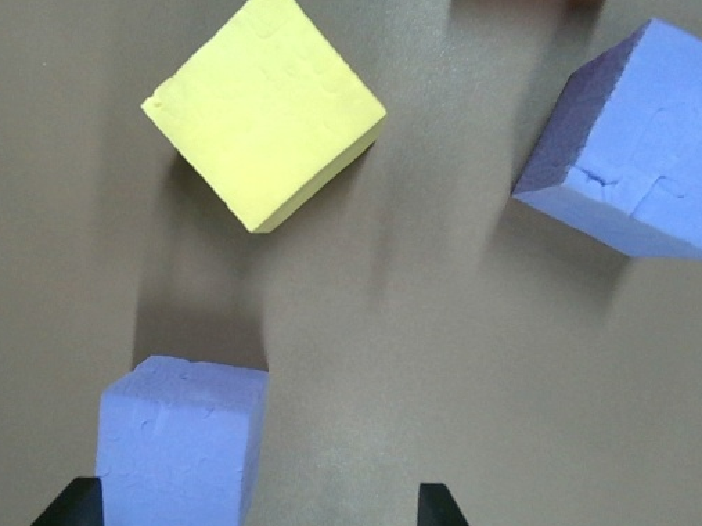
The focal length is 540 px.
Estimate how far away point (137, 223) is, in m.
0.253
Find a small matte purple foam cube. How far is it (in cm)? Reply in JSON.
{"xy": [182, 422], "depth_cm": 20.3}
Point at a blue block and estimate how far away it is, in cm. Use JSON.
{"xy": [630, 164], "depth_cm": 18.0}
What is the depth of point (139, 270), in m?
0.255
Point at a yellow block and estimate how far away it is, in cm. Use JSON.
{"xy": [267, 111], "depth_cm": 18.4}
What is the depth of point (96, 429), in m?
0.268
